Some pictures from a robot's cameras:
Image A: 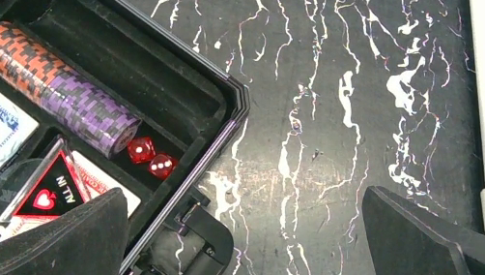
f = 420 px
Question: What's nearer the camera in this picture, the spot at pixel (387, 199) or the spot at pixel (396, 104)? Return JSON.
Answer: {"value": "spot at pixel (387, 199)"}

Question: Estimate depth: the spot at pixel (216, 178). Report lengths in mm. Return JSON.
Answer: {"value_mm": 358}

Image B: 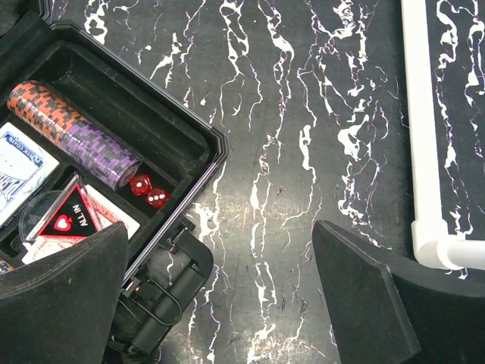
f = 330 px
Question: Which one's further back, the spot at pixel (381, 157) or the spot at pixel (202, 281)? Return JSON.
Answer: {"value": "spot at pixel (381, 157)"}

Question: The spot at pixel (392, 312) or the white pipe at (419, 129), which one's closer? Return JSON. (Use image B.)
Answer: {"value": "spot at pixel (392, 312)"}

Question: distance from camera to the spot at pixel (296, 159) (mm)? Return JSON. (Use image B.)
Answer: {"value_mm": 375}

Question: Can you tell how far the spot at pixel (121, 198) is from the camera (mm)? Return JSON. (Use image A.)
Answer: {"value_mm": 143}

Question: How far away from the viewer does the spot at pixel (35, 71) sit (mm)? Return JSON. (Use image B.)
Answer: {"value_mm": 311}

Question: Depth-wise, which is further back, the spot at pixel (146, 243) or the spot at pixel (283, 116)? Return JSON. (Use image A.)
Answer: {"value": "spot at pixel (283, 116)"}

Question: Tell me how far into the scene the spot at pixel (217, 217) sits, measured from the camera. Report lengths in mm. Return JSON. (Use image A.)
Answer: {"value_mm": 351}

